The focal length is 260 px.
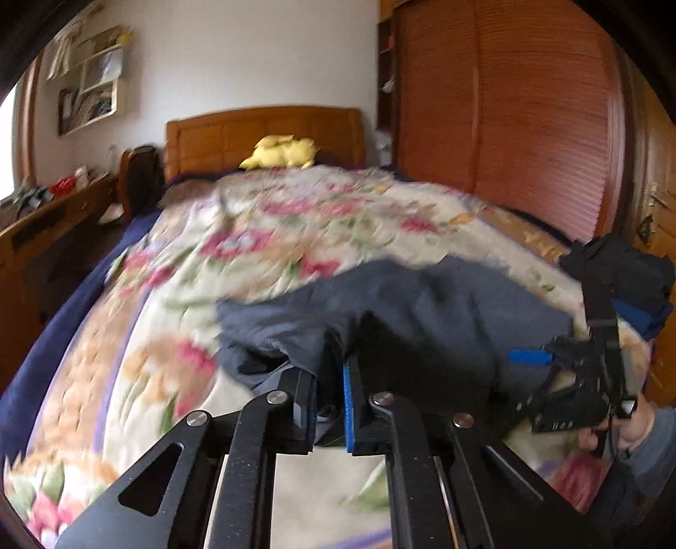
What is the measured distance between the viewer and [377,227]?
2.353 feet

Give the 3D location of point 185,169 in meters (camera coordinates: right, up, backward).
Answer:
(-0.961, 0.735, -1.393)

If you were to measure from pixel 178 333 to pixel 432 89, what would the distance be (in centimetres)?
156.0

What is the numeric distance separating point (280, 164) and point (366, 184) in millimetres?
540

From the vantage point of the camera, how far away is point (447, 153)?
1.136 metres

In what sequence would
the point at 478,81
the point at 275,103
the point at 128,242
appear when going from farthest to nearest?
the point at 275,103, the point at 478,81, the point at 128,242

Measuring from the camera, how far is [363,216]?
2.620 feet

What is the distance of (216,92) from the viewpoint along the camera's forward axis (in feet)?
4.292

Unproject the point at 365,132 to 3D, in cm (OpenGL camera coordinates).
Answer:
(24.6, 116.1, -178.8)

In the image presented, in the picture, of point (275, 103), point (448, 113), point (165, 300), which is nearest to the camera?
point (165, 300)

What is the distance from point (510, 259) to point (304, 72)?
71.11 inches

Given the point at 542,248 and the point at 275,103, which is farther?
the point at 275,103

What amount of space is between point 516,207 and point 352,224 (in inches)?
26.94

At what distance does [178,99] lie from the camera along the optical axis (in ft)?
4.003

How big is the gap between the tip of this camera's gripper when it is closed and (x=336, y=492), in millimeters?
152

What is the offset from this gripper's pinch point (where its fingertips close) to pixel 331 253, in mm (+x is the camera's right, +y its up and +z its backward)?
(-5, 97, -440)

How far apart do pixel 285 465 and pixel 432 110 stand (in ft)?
5.150

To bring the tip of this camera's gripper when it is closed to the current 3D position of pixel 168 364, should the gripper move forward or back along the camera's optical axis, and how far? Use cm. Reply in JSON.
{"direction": "forward", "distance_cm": 15.4}

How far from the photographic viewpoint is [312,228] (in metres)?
0.708

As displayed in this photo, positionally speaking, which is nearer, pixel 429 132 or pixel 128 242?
pixel 128 242

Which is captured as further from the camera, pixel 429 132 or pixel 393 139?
pixel 393 139

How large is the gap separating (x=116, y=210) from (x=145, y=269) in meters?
0.964

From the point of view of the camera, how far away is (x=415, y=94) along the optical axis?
1.217m

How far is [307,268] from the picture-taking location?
513 mm

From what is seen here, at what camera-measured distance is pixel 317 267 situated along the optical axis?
1.697 feet

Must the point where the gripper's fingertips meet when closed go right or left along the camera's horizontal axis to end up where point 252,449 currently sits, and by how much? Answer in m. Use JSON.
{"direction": "left", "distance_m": 0.021}

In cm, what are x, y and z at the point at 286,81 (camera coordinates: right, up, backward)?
(-33.4, 140.8, -142.4)
